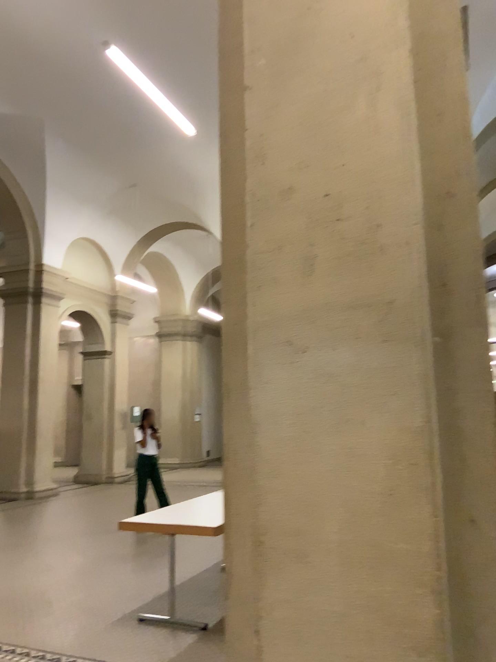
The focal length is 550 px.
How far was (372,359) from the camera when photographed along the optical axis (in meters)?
1.64

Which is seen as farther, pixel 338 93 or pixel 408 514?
pixel 338 93

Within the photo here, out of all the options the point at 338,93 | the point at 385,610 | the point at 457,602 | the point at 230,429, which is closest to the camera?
the point at 385,610

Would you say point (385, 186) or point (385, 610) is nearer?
point (385, 610)

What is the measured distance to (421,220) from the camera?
1.72 meters

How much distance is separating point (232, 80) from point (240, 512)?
1.60m

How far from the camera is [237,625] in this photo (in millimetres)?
1726

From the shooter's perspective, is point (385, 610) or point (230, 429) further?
point (230, 429)

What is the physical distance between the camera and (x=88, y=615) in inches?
163

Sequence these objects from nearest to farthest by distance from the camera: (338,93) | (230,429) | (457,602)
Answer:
1. (457,602)
2. (338,93)
3. (230,429)

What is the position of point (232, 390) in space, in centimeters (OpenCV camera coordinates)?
(-6, 22, 196)

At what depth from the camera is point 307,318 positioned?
1.73 meters

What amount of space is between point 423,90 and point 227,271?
0.92 m

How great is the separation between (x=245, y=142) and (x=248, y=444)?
1.03m

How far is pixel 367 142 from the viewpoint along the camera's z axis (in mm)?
1746

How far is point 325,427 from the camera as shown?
1666 millimetres

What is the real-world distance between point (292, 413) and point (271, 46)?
1.27 metres

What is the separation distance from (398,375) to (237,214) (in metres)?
0.82

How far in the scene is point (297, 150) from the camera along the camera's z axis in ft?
5.99

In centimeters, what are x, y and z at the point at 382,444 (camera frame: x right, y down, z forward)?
(39, 34, 160)

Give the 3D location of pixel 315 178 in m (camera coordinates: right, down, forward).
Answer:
(0.21, -0.49, 1.79)

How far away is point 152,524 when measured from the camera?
399cm

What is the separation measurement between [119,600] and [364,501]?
354 centimetres
